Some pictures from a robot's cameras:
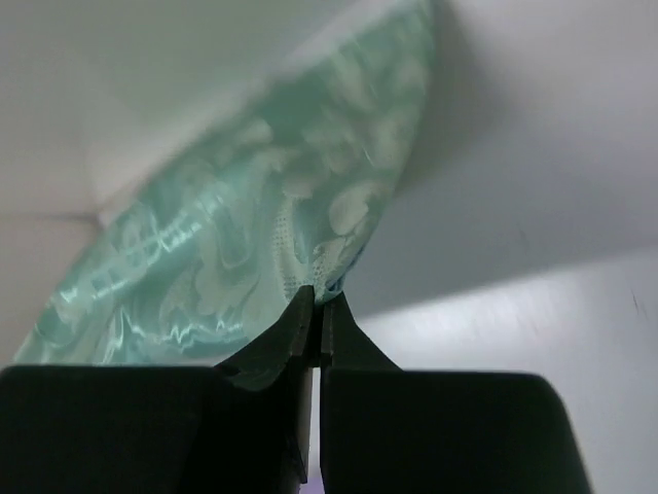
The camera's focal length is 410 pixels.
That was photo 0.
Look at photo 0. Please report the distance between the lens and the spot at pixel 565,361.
30.2 centimeters, roughly.
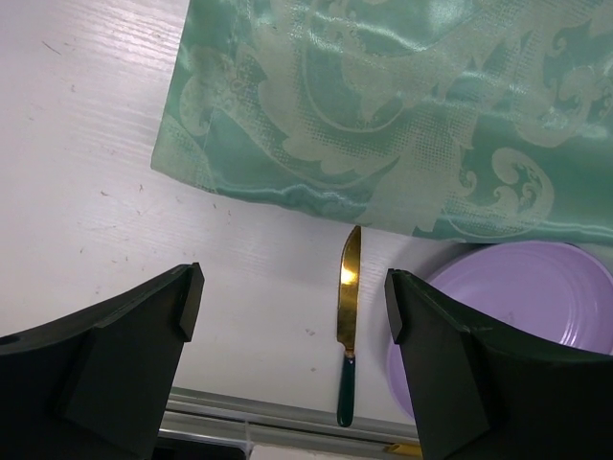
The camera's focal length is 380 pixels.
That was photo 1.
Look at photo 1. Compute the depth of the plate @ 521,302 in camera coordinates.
That's 31.8 centimeters.
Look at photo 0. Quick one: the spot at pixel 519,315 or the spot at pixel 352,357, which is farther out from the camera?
That would be the spot at pixel 519,315.
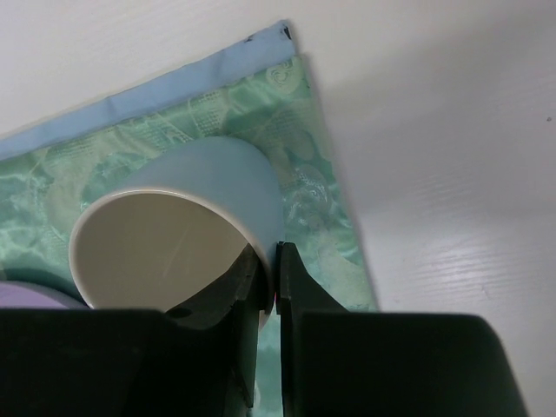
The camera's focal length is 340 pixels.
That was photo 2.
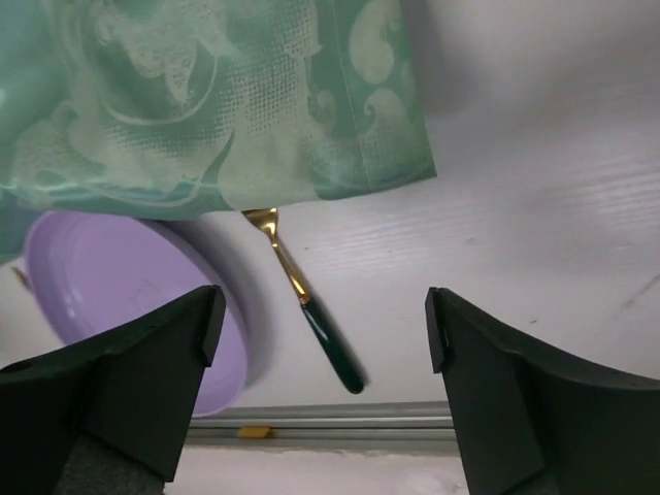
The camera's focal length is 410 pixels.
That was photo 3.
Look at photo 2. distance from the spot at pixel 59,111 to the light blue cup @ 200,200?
The distance is about 19.0 centimeters.
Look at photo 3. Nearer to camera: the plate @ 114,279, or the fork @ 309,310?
Looks like the fork.
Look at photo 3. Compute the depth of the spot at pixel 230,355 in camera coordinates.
It's roughly 32.8 centimeters from the lens.
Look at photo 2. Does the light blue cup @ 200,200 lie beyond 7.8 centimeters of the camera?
Yes
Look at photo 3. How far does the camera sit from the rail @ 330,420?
The camera is 33.6 centimeters from the rail @ 330,420.
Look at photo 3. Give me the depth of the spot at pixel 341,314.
Somewhere near 27.3 centimeters.
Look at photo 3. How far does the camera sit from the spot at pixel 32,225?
Approximately 29.1 centimeters.
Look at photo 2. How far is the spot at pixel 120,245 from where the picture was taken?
Maybe 15.4 centimeters.
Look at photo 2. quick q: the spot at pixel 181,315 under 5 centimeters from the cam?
No
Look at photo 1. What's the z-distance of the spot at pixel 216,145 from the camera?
Somewhere near 23.9 centimeters.
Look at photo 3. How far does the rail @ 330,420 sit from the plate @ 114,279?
Approximately 21.4 centimeters.
